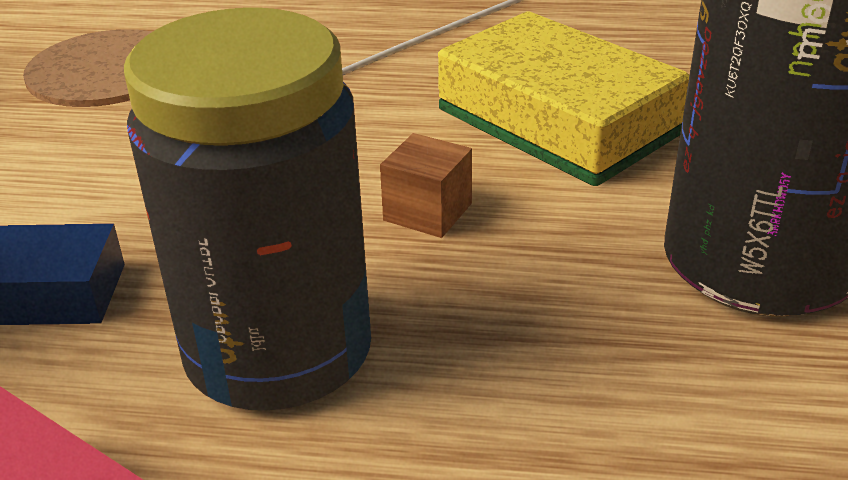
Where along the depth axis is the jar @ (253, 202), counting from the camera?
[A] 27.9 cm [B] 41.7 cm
[A]

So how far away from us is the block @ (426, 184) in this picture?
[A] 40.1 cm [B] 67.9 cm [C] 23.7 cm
[A]

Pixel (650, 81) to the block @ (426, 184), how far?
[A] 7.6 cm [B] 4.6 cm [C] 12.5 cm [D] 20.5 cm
[C]

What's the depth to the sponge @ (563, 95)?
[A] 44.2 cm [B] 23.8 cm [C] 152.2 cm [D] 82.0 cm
[A]

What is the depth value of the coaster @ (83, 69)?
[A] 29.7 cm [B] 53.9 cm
[B]

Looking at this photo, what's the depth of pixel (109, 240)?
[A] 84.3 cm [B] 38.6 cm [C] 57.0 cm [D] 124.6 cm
[B]

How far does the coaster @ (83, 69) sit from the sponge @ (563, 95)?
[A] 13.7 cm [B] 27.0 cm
[B]

